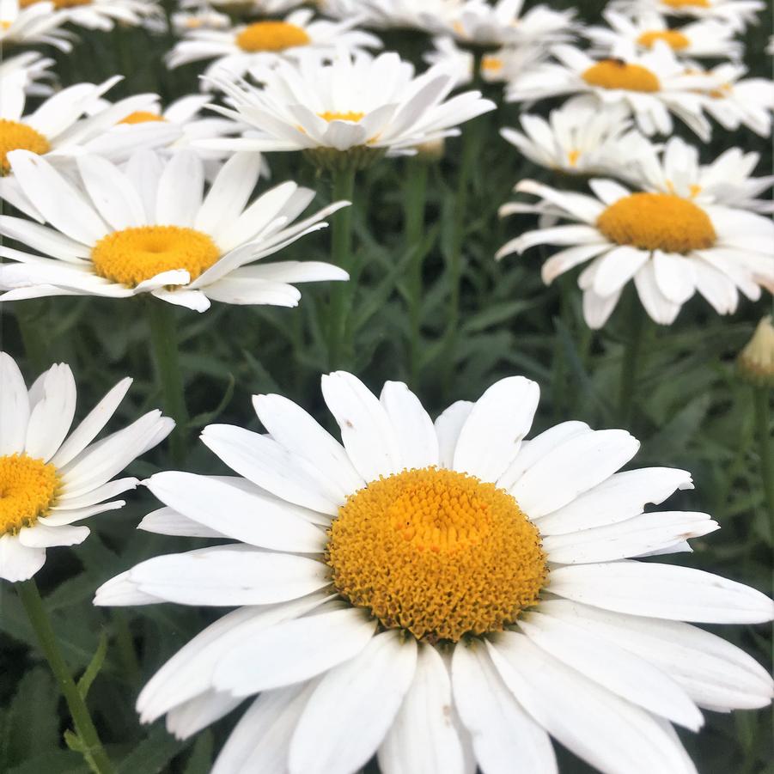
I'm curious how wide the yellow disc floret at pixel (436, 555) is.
3.2 cm
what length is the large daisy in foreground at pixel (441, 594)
9.4 cm
